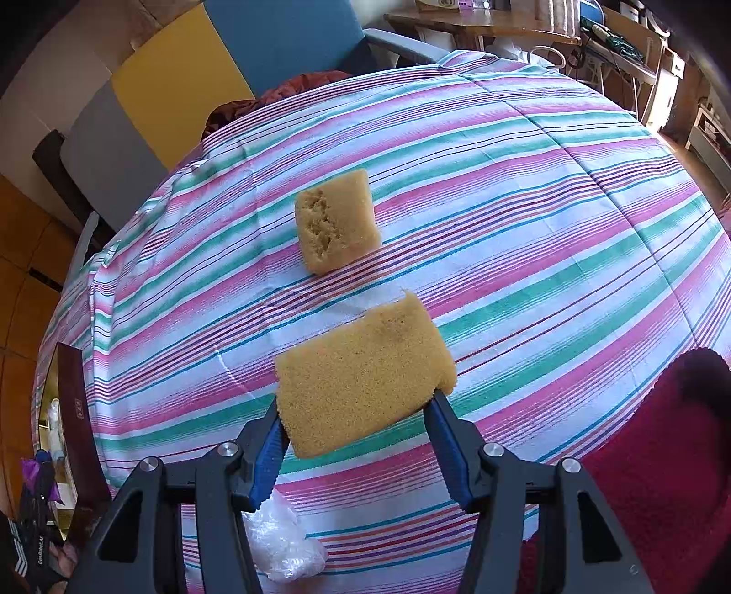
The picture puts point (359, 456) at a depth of 154 mm.
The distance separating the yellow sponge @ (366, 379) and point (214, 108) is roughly 912 mm.
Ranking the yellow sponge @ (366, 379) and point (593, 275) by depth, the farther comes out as point (593, 275).
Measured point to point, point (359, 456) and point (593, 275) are 205 mm apart.
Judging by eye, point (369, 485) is 145 mm from the camera.
